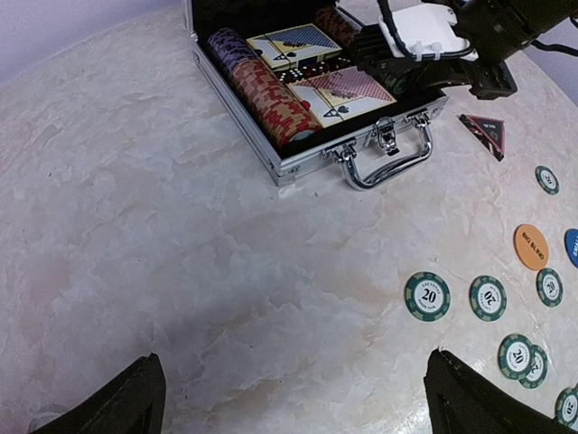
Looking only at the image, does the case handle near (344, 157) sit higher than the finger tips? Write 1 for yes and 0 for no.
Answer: 1.
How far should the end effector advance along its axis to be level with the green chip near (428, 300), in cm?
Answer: Along where the gripper points, the separation between its tips and the green chip near (428, 300) is 11.2 centimeters.
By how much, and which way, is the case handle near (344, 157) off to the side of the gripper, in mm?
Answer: The lateral offset of the case handle near (344, 157) from the gripper fingertips is 43 millimeters to the right.
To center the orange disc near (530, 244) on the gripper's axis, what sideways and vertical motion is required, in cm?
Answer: In the gripper frame, pointing the fingers straight at the orange disc near (530, 244) calls for a shift of 23.7 centimeters to the right and 4.8 centimeters down.
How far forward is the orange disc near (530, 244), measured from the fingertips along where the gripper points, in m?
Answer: Along where the gripper points, the separation between its tips and the orange disc near (530, 244) is 0.151 meters.
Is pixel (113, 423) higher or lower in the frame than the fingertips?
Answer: In the frame, pixel (113, 423) appears lower than the fingertips.
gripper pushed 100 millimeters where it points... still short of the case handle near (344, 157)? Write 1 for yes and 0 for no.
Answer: 1
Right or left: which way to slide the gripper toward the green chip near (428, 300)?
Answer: The green chip near (428, 300) is positioned to the gripper's right.
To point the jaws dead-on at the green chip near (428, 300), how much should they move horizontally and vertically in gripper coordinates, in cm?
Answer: The sideways and vertical offset from the gripper's axis to the green chip near (428, 300) is 10.7 centimeters to the right and 7.0 centimeters down.
